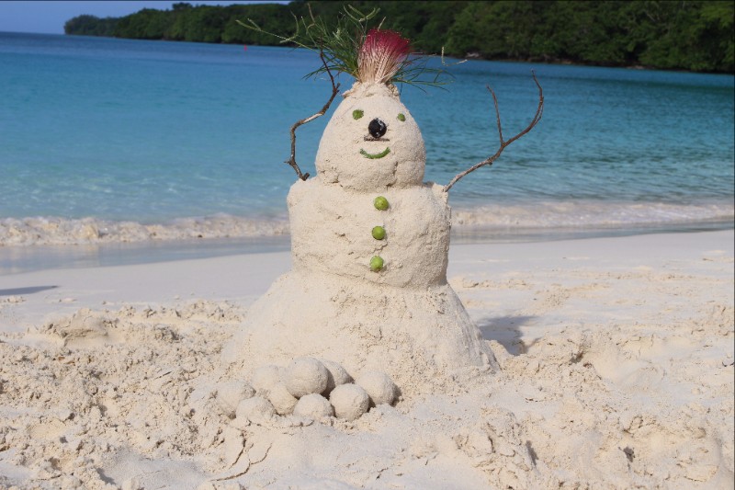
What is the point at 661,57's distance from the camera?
62.2 m

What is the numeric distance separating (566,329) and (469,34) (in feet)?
207

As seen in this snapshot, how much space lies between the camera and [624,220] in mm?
12141

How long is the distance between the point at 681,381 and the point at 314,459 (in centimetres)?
242

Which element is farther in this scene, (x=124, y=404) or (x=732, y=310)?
(x=732, y=310)

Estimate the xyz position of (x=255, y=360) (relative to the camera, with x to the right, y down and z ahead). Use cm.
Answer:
(-57, 59, 432)

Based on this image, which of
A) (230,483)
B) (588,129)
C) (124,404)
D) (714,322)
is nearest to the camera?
(230,483)

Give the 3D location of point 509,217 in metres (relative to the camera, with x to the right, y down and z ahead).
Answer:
(1.97, -0.38, 11.66)

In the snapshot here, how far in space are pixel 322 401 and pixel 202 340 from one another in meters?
1.72

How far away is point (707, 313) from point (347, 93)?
11.9ft

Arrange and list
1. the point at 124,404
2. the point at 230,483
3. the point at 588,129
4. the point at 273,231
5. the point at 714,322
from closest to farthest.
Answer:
the point at 230,483 < the point at 124,404 < the point at 714,322 < the point at 273,231 < the point at 588,129

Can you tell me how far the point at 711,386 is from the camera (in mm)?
4727

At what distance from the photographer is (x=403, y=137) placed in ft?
14.0

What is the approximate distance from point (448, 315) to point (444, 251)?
338mm

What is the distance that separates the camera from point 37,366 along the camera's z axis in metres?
4.45

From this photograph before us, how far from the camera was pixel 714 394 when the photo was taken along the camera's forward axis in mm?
4590

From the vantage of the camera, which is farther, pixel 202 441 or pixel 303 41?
pixel 303 41

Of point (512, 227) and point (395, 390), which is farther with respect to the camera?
point (512, 227)

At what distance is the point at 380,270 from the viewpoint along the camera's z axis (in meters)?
4.25

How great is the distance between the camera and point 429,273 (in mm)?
4367

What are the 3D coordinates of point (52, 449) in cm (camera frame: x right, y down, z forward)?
(-132, 86, 353)

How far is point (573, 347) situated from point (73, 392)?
2828 mm

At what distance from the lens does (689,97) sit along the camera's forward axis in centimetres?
3725
